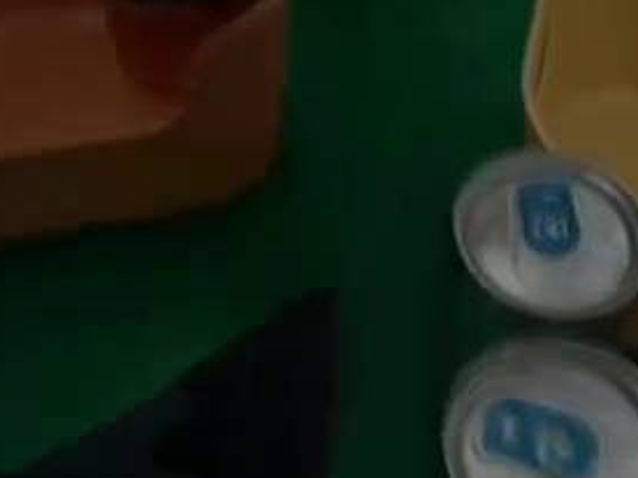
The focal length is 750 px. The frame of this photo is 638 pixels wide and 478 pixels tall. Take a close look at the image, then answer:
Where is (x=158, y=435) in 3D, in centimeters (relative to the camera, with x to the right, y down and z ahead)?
(-1.3, 1.7, 6.8)

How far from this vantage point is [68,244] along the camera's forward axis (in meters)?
0.364

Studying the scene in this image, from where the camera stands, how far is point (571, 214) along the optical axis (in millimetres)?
196

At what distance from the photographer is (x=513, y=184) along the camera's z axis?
203 millimetres

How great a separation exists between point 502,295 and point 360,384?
0.143 m

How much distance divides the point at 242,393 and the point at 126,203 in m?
0.275

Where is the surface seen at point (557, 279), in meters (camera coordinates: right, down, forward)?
(0.060, 0.010, 0.186)

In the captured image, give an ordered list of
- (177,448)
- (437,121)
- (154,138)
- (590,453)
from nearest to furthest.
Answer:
1. (177,448)
2. (590,453)
3. (154,138)
4. (437,121)

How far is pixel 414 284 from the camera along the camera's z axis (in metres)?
0.339

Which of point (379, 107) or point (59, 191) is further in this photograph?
point (379, 107)

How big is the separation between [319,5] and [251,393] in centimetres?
40.2

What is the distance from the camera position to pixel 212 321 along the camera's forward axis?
1.105ft

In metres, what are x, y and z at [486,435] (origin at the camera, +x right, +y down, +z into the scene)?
(0.037, 0.043, 0.167)

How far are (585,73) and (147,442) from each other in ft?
1.177

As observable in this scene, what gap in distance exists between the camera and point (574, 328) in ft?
0.597

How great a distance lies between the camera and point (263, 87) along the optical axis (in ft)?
1.020

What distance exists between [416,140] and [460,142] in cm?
2.3

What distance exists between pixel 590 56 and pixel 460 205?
0.213m

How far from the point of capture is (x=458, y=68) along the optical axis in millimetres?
410

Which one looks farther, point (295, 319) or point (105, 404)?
point (105, 404)

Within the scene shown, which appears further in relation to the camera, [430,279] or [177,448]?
[430,279]

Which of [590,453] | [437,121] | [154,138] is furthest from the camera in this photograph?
[437,121]

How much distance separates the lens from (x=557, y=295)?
0.602 feet
